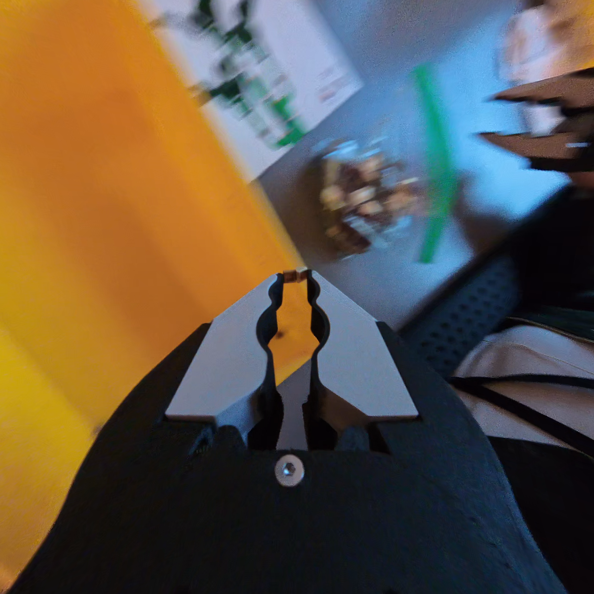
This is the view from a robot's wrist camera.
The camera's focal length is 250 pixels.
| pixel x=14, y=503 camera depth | 5.5 in. |
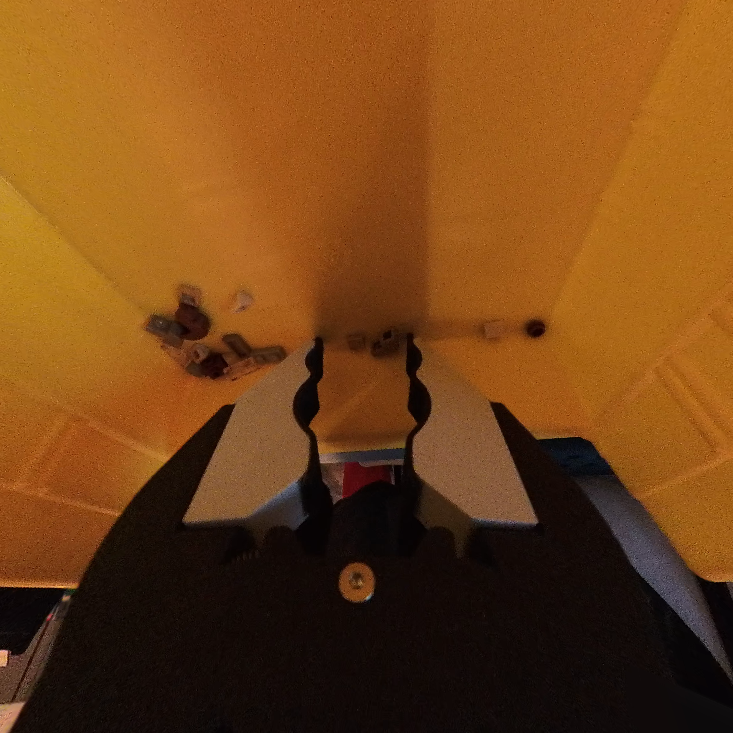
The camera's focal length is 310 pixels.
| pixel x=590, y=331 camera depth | 4.6 in. |
